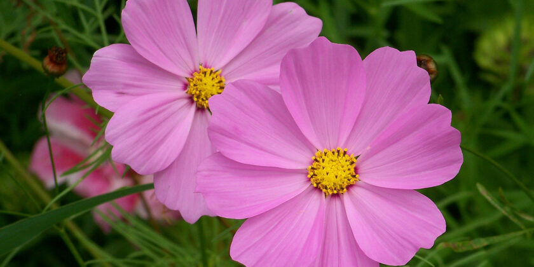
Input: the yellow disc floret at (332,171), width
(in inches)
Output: 0.5 in
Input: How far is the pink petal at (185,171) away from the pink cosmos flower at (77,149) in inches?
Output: 6.0 in
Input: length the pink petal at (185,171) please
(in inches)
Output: 1.2 in
